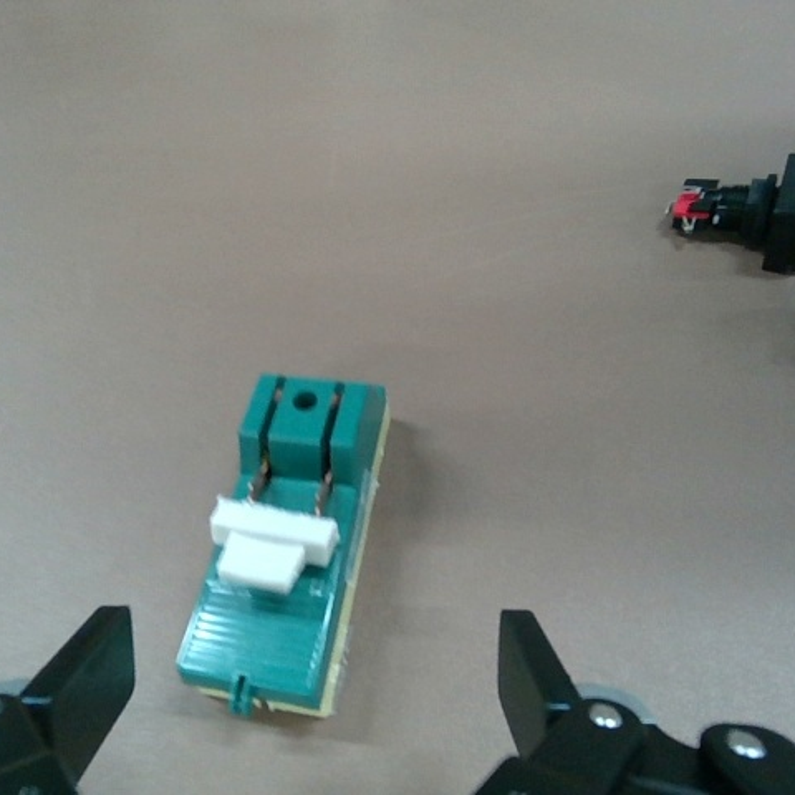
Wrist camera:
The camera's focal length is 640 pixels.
[request] Please tell me the depth of the switch at pixel (292, 547) as seen from the camera. Measure in cm.
[reply] 19.3 cm
[request] Using the camera on the wrist, should the hand be nudged up or down to point right at the switch at pixel (292, 547)?
[reply] up
[request] How much lateral travel brings the tool tip in line with the switch at pixel (292, 547)? Measure in cm.
[reply] left 0.9 cm
